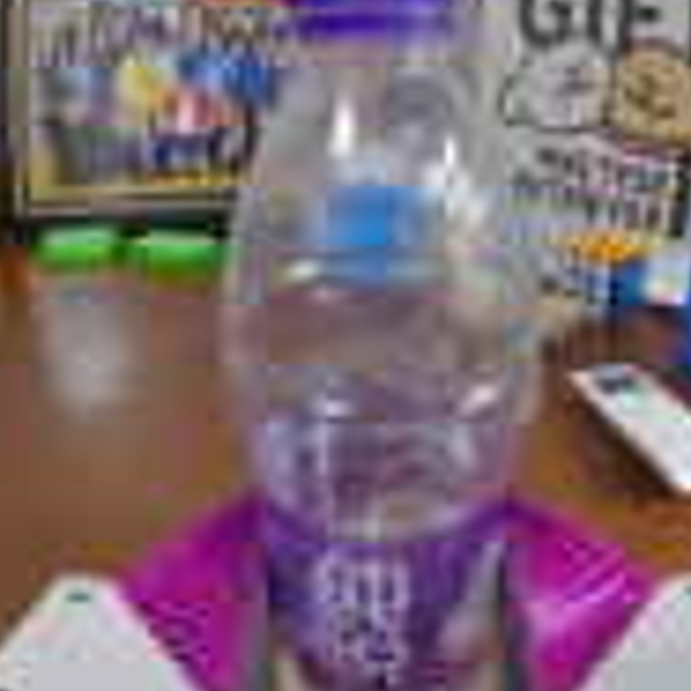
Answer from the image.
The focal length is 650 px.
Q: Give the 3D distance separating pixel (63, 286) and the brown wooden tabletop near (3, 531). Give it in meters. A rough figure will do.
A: roughly 0.34 m
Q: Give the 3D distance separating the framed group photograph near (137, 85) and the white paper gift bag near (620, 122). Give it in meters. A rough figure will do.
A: roughly 0.52 m
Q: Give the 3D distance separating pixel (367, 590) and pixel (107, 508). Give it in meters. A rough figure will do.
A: roughly 0.23 m
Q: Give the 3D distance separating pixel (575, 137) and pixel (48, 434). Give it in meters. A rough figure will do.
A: roughly 0.48 m
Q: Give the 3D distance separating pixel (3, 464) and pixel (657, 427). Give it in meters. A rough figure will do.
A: roughly 0.37 m
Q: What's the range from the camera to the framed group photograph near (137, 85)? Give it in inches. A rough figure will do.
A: 26 in from the camera.
